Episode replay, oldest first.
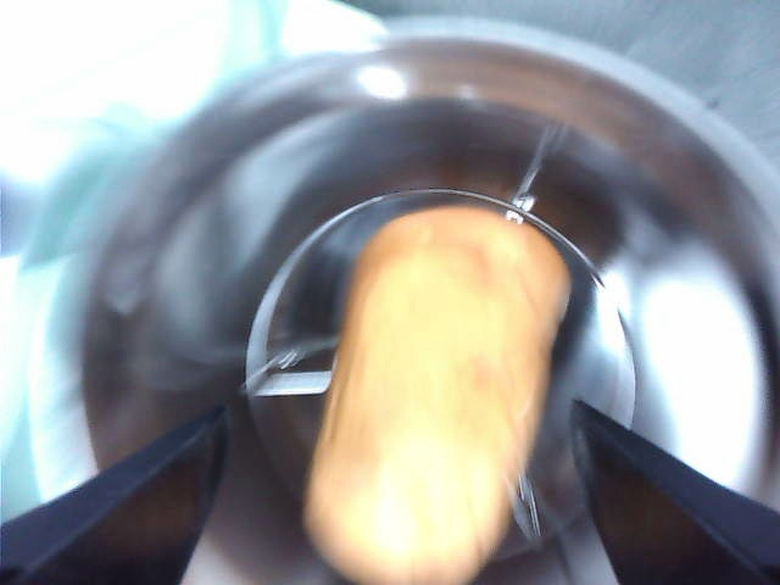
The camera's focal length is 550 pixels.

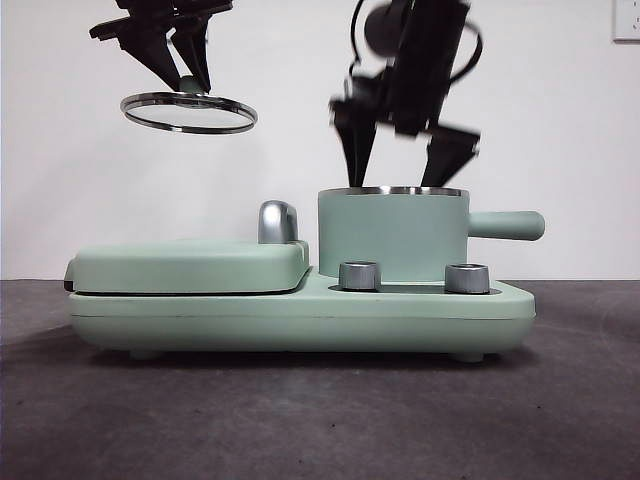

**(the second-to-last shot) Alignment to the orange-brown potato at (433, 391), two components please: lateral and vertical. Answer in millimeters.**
right: 6 mm and up: 13 mm

